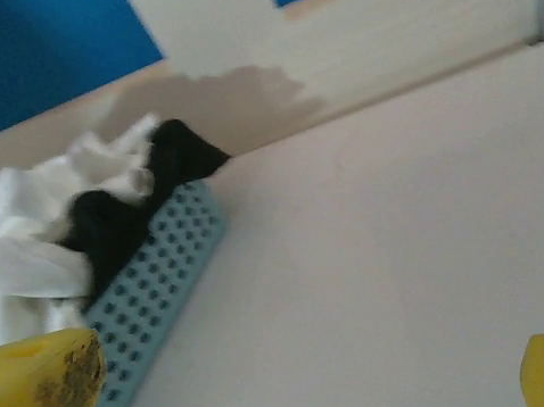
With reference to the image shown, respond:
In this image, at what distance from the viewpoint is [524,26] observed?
45.3 cm

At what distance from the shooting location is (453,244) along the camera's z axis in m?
0.32

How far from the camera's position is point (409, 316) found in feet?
0.99

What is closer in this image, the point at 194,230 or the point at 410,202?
the point at 410,202

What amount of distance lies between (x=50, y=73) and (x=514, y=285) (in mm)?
457

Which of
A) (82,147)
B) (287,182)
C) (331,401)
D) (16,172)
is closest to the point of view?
(331,401)

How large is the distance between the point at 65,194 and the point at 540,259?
0.35 meters

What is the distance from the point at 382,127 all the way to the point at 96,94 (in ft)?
0.98

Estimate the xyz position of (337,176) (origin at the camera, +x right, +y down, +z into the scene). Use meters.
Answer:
(0.064, -0.026, 0.428)

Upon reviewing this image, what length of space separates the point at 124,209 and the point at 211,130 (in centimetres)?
19.7

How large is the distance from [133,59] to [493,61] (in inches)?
14.63

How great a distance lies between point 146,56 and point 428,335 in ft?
1.20

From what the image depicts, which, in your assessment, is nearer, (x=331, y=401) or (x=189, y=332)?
(x=331, y=401)

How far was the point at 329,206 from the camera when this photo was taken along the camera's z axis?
1.333ft

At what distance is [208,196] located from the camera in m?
0.42

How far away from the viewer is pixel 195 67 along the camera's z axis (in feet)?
1.52

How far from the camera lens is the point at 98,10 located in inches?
16.57

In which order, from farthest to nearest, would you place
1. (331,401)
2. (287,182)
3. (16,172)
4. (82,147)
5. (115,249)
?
(287,182)
(82,147)
(16,172)
(115,249)
(331,401)

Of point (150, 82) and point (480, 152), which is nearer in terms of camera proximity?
point (480, 152)

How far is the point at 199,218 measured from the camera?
411 millimetres

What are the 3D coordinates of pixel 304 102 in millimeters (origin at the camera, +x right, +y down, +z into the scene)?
(37, -113, 497)

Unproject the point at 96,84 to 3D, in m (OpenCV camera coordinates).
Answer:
(-0.179, -0.122, 0.468)

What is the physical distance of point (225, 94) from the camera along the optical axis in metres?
0.48
